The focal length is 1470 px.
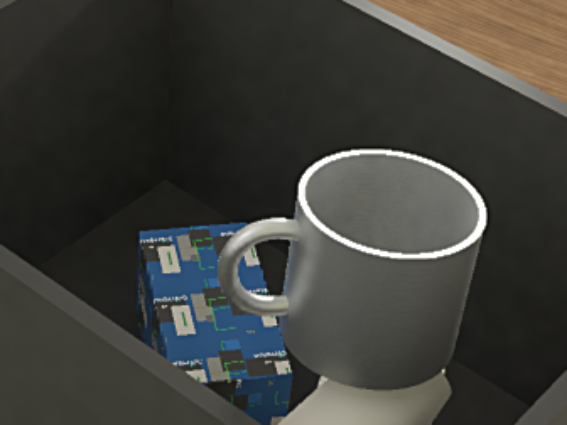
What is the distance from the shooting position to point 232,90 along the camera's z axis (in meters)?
0.968

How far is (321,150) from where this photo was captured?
37.03 inches

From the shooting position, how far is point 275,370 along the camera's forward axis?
32.94 inches

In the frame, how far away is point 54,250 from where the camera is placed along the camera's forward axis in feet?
3.255

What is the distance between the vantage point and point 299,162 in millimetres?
960

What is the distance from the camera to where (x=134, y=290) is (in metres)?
0.978

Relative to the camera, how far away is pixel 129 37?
0.942 meters

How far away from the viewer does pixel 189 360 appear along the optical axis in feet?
2.745
